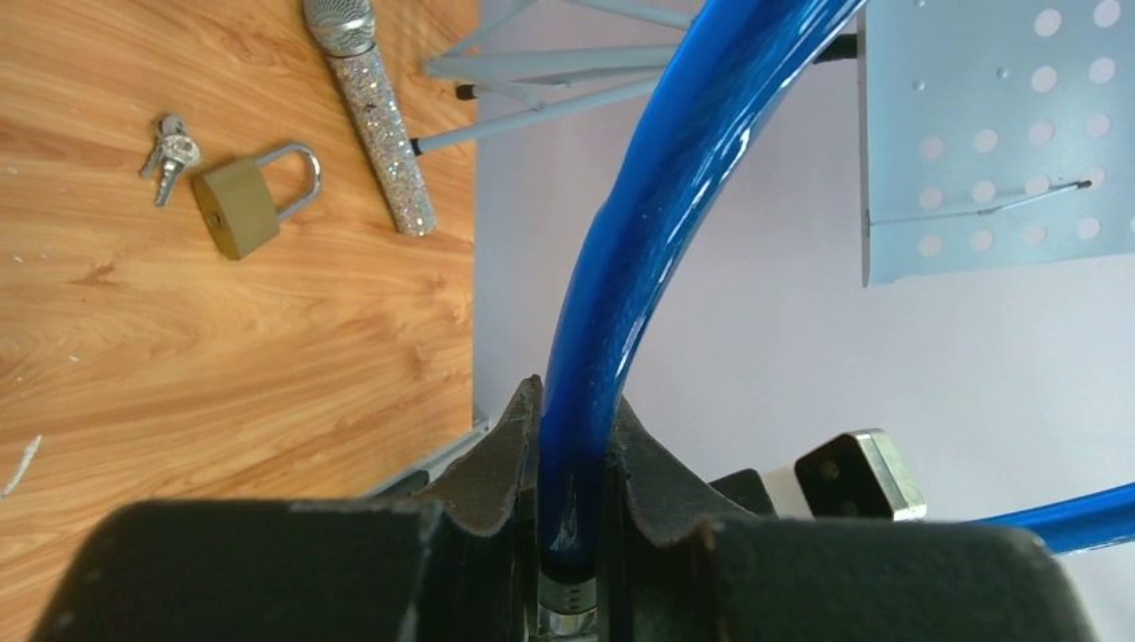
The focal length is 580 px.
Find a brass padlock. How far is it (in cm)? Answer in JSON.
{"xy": [230, 187], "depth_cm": 36.7}
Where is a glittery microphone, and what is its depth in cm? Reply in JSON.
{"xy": [340, 36], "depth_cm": 43.8}
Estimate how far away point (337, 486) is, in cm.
51.5
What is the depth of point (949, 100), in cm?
48.6
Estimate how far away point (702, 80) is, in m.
0.073
